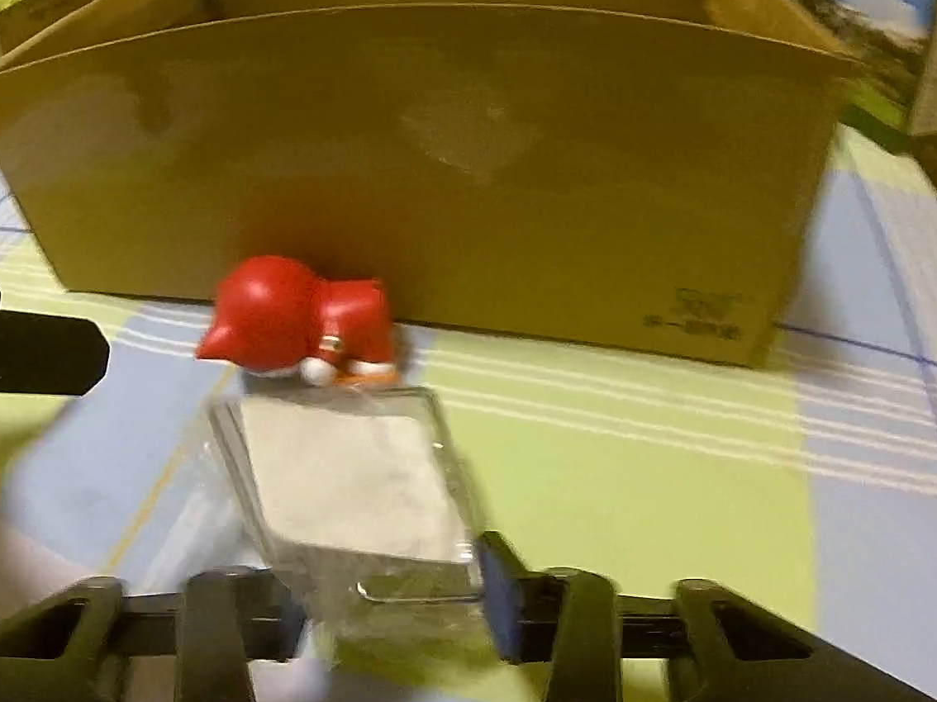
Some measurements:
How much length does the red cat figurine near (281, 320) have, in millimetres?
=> About 66 millimetres.
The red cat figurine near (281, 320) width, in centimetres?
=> About 3.5 centimetres.
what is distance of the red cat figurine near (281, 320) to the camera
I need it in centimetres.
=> About 20.7 centimetres.
